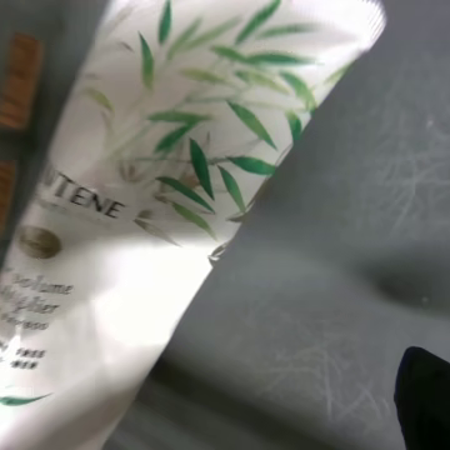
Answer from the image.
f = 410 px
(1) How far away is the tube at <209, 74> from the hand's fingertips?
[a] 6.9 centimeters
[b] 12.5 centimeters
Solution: [a] 6.9 centimeters
